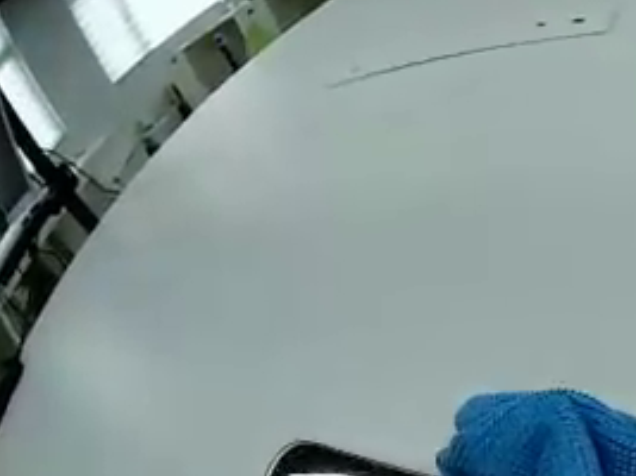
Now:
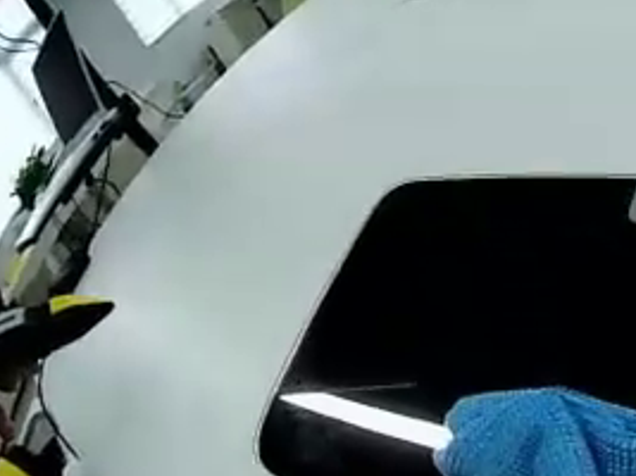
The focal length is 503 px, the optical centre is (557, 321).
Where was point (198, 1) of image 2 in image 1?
[165, 37]
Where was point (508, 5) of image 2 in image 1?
[453, 112]
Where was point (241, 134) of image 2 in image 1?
[155, 259]
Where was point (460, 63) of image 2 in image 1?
[387, 211]
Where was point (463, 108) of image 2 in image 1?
[386, 303]
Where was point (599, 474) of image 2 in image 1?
moved
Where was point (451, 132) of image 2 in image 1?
[370, 348]
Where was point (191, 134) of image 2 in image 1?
[116, 233]
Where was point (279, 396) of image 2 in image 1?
out of view
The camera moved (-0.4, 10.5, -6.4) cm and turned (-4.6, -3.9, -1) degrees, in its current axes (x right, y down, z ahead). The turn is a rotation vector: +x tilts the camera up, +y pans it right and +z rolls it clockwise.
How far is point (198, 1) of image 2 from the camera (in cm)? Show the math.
In image 1: (165, 37)
Lens distortion: too large to triangulate
Estimated depth: about 325.1 cm
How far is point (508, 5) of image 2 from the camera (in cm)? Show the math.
In image 1: (453, 112)
Lens distortion: too large to triangulate
Estimated depth: about 37.0 cm
